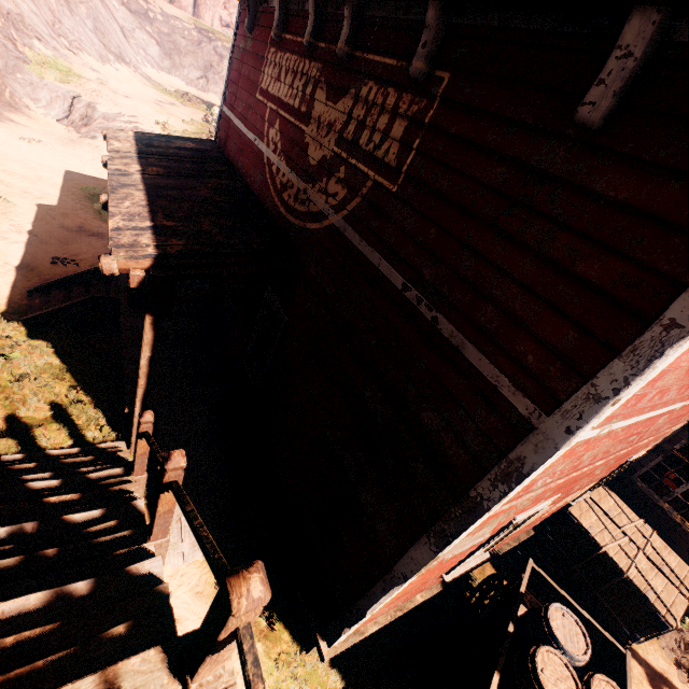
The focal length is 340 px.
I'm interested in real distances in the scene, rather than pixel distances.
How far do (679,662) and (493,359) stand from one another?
951cm

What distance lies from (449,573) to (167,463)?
409 centimetres

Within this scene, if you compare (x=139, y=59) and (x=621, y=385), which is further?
(x=139, y=59)

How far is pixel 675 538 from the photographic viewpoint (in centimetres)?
794

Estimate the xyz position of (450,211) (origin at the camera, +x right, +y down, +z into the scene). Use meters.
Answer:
(0.88, -1.11, 2.87)

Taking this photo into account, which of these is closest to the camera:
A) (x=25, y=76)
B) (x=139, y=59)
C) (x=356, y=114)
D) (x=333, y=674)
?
(x=356, y=114)

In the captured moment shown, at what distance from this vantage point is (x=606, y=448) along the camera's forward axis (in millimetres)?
3490

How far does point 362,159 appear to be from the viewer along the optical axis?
3861mm

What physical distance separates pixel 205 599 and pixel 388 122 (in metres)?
6.54

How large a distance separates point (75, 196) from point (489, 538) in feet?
52.4

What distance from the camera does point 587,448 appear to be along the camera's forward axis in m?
2.84

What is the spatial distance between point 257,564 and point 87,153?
2015 centimetres

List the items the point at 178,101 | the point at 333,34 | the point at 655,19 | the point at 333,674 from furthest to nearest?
the point at 178,101, the point at 333,674, the point at 333,34, the point at 655,19

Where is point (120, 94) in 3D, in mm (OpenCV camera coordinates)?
(-12655, -14111, 19422)

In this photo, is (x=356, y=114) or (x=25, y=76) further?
(x=25, y=76)

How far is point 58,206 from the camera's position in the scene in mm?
11406

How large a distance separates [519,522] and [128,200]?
24.1ft

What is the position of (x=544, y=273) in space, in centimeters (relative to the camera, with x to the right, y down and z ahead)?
(131, -46, 226)

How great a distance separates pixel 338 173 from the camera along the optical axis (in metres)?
4.23

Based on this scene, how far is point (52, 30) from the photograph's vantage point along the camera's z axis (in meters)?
19.4

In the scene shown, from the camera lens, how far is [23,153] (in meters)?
13.3

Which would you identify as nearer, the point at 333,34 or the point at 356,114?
the point at 356,114

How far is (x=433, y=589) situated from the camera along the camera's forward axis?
207 inches
